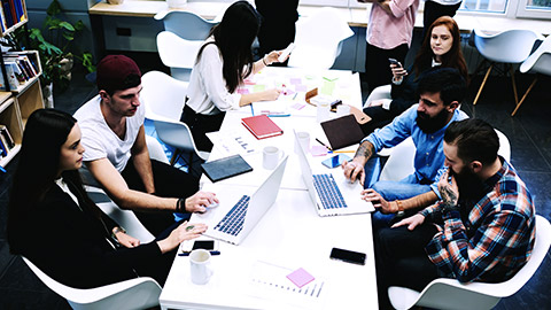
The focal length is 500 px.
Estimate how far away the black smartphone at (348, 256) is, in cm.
207.6
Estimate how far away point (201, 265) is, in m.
1.902
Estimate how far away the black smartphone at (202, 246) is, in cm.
210.2
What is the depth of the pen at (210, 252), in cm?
206.2
